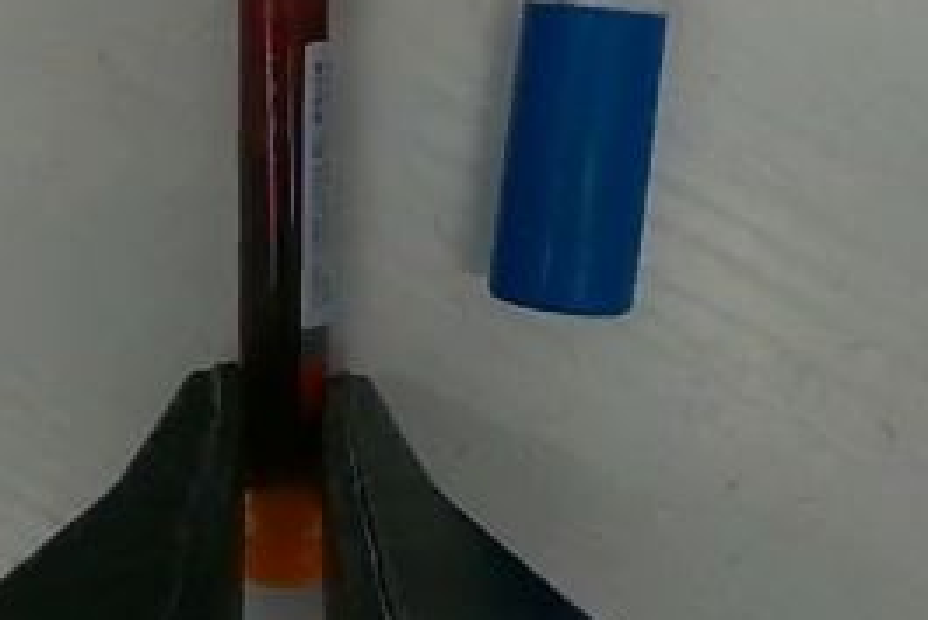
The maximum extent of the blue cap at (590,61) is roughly 1.2 inches.
